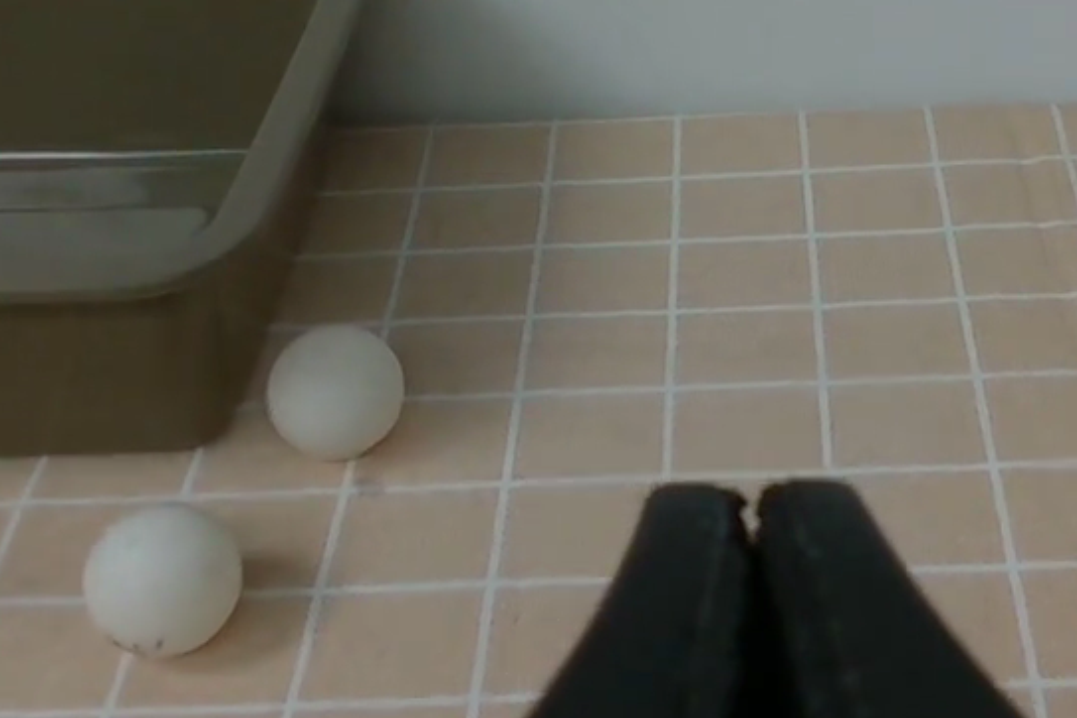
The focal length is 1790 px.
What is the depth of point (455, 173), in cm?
67.0
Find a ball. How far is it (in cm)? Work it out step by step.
Location: (340, 377)
Edges: (266, 393), (403, 393)
Size in pixels = 403 - 266 = 137 px
True size: about 4.0 cm
Distance = focal length * true size / size in pixels = 1790 * 4.0 / 137 = 52.3 cm
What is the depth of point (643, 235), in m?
0.63
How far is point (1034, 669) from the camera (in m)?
0.46
